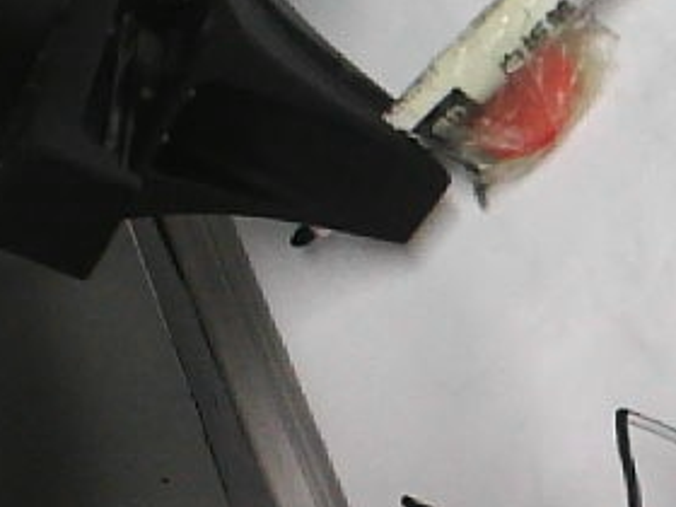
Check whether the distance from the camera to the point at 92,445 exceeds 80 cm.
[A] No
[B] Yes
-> B
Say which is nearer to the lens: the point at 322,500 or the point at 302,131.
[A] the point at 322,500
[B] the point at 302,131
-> B
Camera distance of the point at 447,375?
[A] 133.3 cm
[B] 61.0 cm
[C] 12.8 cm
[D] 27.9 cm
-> D
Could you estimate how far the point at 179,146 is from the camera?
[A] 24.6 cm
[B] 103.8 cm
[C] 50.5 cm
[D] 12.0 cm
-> A
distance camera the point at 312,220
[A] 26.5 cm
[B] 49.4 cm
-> A
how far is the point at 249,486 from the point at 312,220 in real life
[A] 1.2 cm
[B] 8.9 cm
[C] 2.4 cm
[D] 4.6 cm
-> B
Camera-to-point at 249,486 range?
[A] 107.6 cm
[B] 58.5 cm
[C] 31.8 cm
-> C
